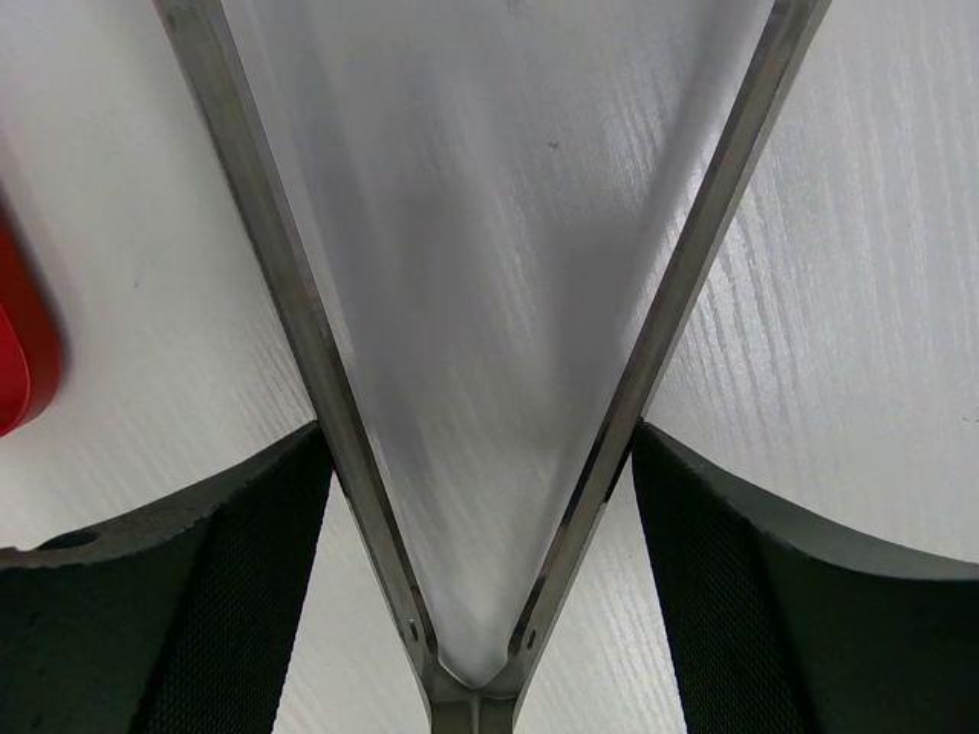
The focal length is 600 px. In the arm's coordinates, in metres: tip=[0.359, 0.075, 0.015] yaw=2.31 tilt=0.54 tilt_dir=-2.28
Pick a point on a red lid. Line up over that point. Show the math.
Red lid: at (28, 340)
Where the gripper would land: (481, 432)
Gap right in the picture ~ -0.105 m
Gap up in the picture ~ 0.026 m
Picture right, in the arm's axes = (cos(yaw), sin(yaw)) = (cos(2.31), sin(2.31)) = (-0.674, 0.739)
Picture up, in the arm's axes = (-sin(yaw), cos(yaw)) = (-0.739, -0.674)
Move = gap right * picture right + gap up * picture up = -0.105 * (-0.674, 0.739) + 0.026 * (-0.739, -0.674) = (0.052, -0.095) m
Target = tip + move = (0.359, 0.075) + (0.052, -0.095) = (0.411, -0.020) m
Distance to move = sqrt(0.052**2 + (-0.095)**2) = 0.108 m
Lined up already (within 0.02 m)? 0.108 >= 0.02, so no
